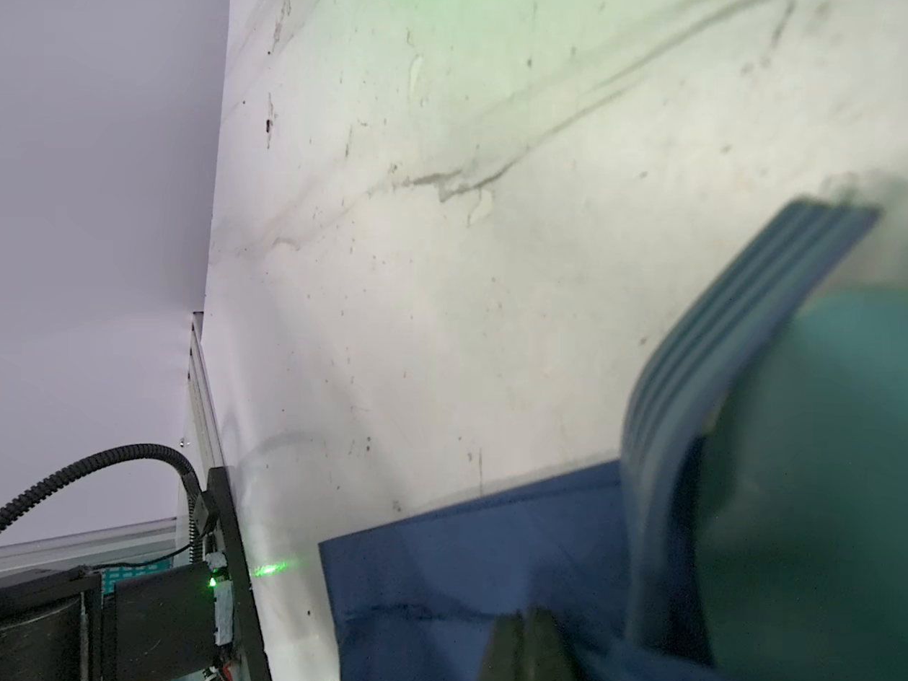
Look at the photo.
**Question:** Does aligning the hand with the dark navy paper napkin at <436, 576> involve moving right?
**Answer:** no

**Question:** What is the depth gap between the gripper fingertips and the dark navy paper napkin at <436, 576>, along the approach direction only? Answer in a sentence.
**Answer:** The approach-axis offset between the TCP and the dark navy paper napkin at <436, 576> is 28 mm.

